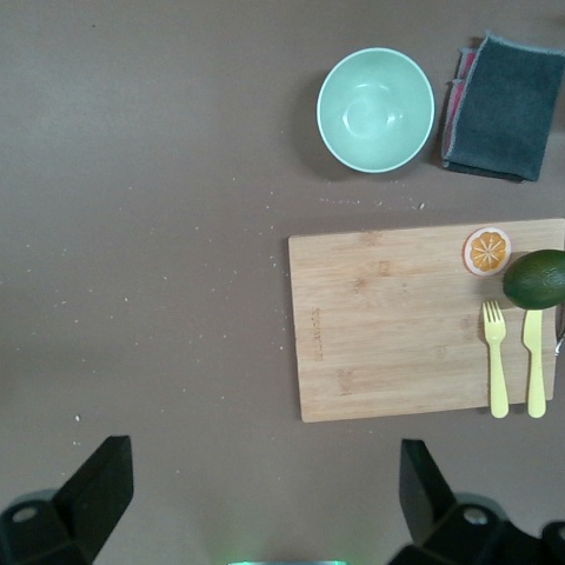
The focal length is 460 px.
[request] In the wrist camera image, what side-to-side and up-down translation aligns the tool tip with the slice at 487,250 (inches)?
[reply] Right: 9.2 in; up: 2.2 in.
[request] Forward gap along the gripper's pointing direction between gripper tips and the slice at 487,250 (inches)?
[reply] 14.9 in.
[request] In 3D, how far are the fingertips from the cutting board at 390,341 (inches)?
[reply] 16.3 in.
